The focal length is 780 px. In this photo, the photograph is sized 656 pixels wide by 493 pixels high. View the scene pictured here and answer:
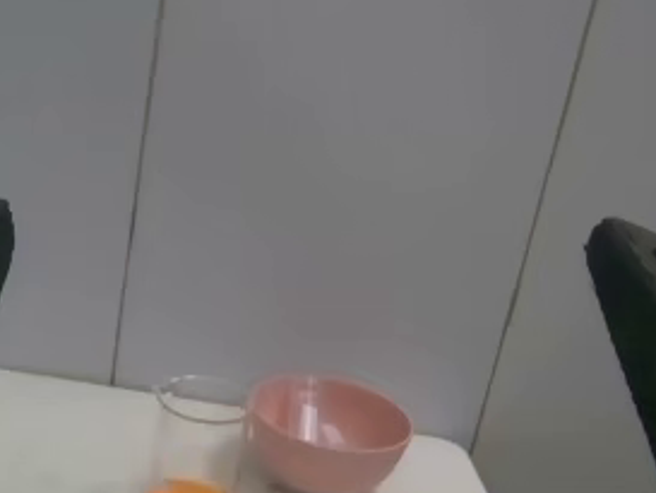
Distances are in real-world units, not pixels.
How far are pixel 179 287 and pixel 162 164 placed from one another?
0.425 feet

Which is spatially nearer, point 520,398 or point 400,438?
point 400,438

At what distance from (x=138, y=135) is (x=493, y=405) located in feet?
1.560

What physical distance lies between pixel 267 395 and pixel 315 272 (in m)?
0.143

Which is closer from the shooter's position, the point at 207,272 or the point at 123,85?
the point at 123,85

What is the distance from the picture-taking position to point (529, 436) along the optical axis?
2.906ft

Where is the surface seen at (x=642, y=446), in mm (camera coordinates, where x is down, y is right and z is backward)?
(222, 346, -904)

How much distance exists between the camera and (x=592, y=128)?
0.794 meters

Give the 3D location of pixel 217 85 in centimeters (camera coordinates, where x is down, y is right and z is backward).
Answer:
(-15.4, -10.8, -74.9)

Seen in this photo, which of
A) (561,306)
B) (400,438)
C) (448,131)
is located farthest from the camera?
(561,306)

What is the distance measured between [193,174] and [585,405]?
49.2 cm

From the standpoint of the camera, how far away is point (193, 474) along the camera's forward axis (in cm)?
59.8

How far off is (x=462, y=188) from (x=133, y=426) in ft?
1.324

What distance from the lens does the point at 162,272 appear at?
2.613ft

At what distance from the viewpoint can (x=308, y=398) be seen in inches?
30.41

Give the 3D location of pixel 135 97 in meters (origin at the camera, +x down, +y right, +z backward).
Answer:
(-0.144, -0.187, -0.744)

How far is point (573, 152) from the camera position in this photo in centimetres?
79.9

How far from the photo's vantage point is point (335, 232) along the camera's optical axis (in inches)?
31.54

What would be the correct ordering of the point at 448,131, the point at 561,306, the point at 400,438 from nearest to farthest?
1. the point at 400,438
2. the point at 448,131
3. the point at 561,306

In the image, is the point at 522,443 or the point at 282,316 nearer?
the point at 282,316

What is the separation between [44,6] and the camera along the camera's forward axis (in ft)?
2.339

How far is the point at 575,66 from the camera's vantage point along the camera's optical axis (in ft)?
2.547

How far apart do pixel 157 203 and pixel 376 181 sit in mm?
220
